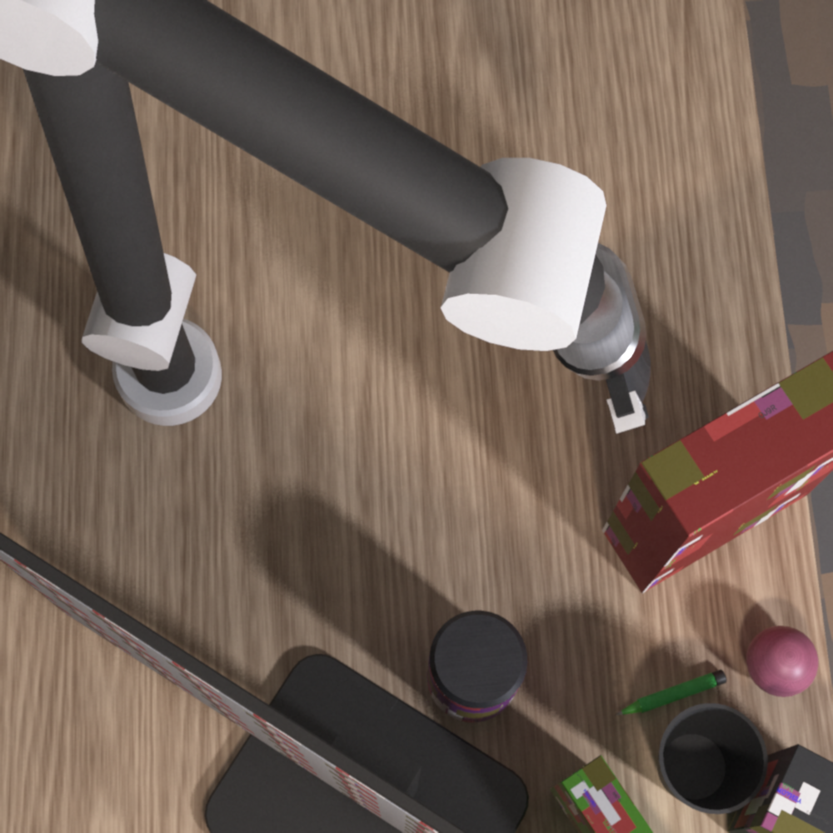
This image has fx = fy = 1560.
Determine the distance from the ball at pixel x=782, y=660 to the box at pixel x=725, y=476.
Options: 0.21 m | 0.11 m
Answer:
0.21 m
Of pixel x=131, y=376 and the box at pixel x=725, y=476, which is a longer way from the camera?
Options: pixel x=131, y=376 | the box at pixel x=725, y=476
Answer:
pixel x=131, y=376
Estimate the camera's range to pixel x=357, y=227.
Options: 2.56 m | 1.39 m
Answer:
1.39 m
Give me the depth of the can at pixel x=476, y=665.
Options: 2.23 m | 1.17 m
Answer:
1.17 m
How far away from the viewer does the ball at pixel x=782, y=660 sit?
Options: 1.99 m | 1.23 m | 3.23 m | 5.24 m
Answer:
1.23 m
From the cup at pixel x=712, y=759, how far is the can at pixel x=476, y=665?
Options: 0.47 m | 0.23 m | 2.01 m | 0.98 m
Answer:
0.23 m
depth check: pixel x=192, y=711 beyond pixel x=579, y=280?
Options: No | Yes
Answer:
Yes
